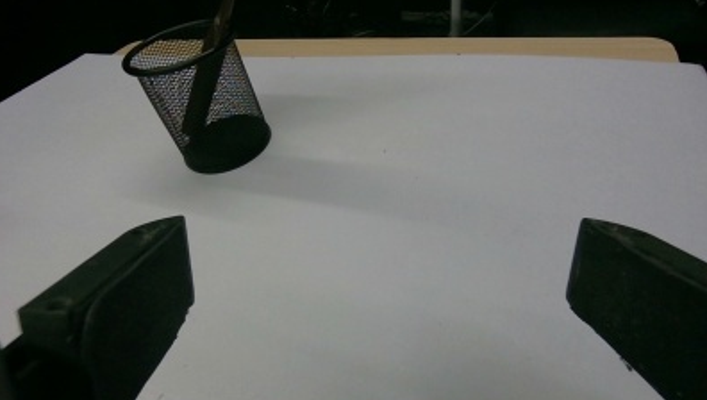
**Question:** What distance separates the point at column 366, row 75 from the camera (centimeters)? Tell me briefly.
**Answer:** 40.7 cm or so.

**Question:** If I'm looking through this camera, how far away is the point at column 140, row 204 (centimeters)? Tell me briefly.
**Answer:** I'd estimate 31.9 cm.

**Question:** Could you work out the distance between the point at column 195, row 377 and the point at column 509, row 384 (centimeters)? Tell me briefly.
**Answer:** About 15.9 cm apart.

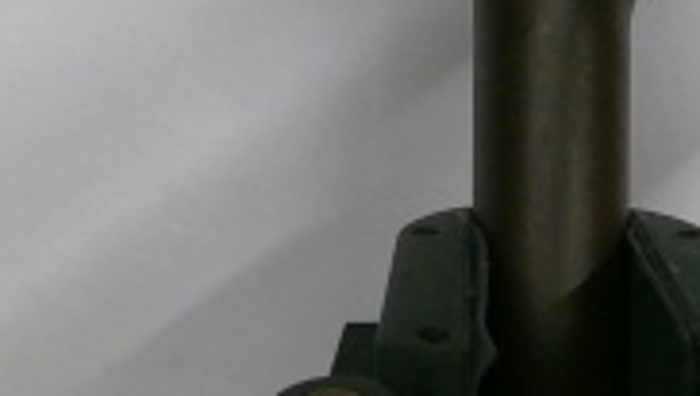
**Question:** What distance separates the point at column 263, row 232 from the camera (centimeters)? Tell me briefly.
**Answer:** 14.4 cm or so.

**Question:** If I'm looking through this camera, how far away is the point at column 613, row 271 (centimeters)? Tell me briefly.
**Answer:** I'd estimate 9.2 cm.

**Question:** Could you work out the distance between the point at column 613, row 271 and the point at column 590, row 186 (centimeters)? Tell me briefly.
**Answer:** About 1.0 cm apart.

